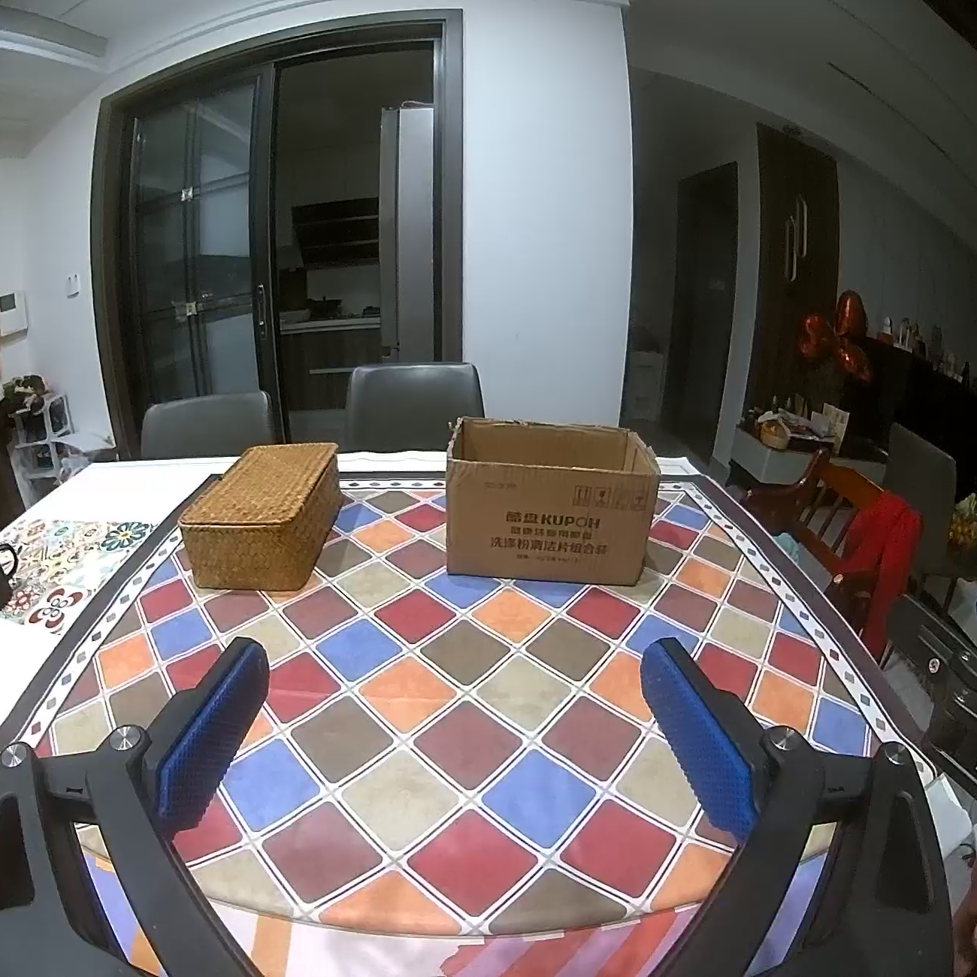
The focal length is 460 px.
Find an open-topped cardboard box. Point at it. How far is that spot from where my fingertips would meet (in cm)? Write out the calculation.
Where the fingertips would meet: pixel (454, 632), depth ≈ 13.1 cm
Open-topped cardboard box: pixel (548, 500), depth ≈ 48.7 cm
Forward = object depth - fingertip depth = 48.7 - 13.1 = 35.6 cm
Right of the fingertips ≈ 10.0 cm
Down from the fingertips ≈ -4.6 cm
Distance = √(forward² + right² + down²) = √(35.6² + 10.0² + (-4.6)²) = 37.3 cm
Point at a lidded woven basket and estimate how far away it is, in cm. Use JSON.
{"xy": [263, 513], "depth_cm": 50.1}
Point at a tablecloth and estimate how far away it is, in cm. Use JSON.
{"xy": [460, 715], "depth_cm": 37.3}
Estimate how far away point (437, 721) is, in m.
0.366
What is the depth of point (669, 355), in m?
3.318
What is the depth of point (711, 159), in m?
2.123
